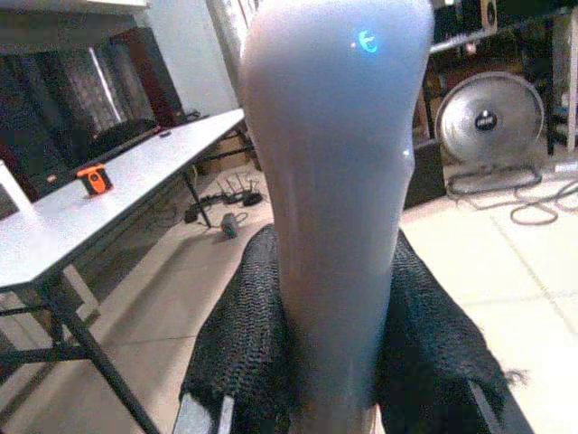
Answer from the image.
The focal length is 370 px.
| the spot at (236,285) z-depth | 6.7 centimetres |
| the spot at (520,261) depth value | 118.6 centimetres |
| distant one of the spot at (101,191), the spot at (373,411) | the spot at (101,191) |
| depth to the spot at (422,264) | 7.1 centimetres |
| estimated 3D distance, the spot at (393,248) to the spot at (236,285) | 2.9 centimetres |
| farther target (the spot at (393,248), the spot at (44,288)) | the spot at (44,288) |
